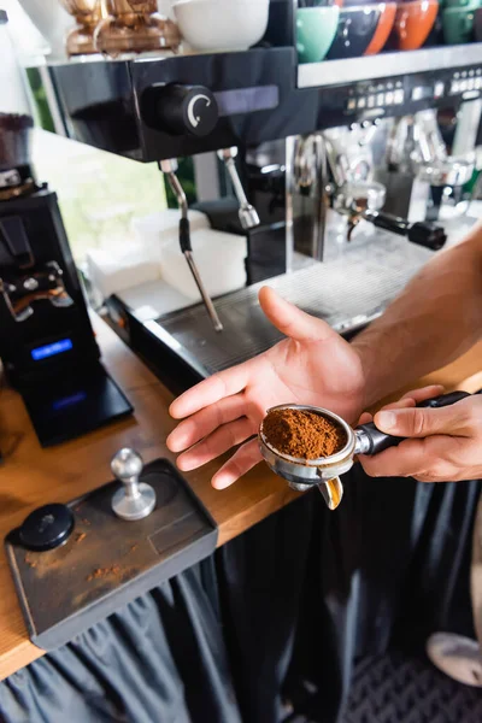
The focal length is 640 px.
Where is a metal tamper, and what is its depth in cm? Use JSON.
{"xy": [130, 487], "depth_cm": 69.5}
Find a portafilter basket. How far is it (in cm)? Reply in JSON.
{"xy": [340, 459], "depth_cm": 55.3}
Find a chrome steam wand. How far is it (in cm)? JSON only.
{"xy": [186, 237], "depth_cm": 81.7}
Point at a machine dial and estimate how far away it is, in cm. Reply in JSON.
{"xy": [181, 110], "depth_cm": 65.2}
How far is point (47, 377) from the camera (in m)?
0.89
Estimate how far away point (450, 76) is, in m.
0.96
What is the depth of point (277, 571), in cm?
83.1
